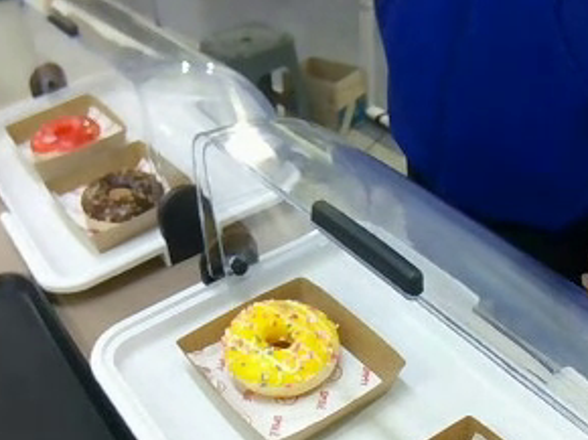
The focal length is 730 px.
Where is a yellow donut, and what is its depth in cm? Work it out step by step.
Pixel: (280, 343)
Edges: (224, 348), (339, 348)
Apparent span = 339 - 224 = 115 px
Physical span: about 9.2 cm
Distance = focal length * physical span / apparent span = 730 * 9.2 / 115 = 58.4 cm
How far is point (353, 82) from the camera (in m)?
2.575
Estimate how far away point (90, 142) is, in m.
0.839
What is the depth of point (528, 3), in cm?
56.8
